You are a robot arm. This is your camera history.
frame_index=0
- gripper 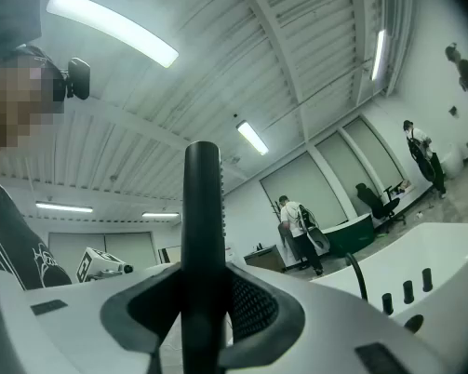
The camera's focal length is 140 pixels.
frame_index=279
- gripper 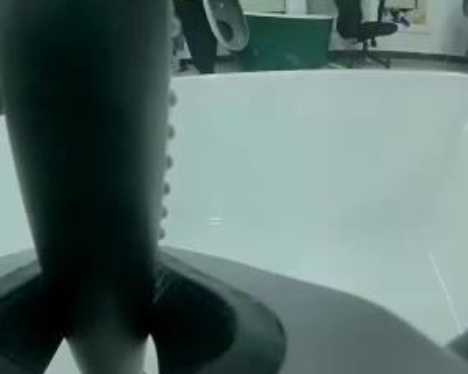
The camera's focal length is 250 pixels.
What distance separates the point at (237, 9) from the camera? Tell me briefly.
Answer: Roughly 148 cm from the viewpoint.
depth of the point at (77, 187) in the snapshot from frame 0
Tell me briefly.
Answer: Maybe 159 cm.
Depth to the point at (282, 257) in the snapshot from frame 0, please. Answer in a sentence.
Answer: The camera is 329 cm from the point at (282, 257) in the snapshot from frame 0.
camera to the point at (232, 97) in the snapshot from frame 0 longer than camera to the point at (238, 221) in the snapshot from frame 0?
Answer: No.
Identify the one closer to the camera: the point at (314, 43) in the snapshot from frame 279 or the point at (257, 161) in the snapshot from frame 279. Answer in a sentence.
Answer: That would be the point at (257, 161) in the snapshot from frame 279.
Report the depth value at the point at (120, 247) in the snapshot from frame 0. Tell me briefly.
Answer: Roughly 322 cm from the viewpoint.
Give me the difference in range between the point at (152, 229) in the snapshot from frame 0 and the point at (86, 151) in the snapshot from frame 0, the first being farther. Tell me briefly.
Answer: 307 cm farther.
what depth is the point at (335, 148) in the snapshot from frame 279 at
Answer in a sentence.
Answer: The depth is 69 cm.
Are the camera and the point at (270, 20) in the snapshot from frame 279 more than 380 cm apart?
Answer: No.
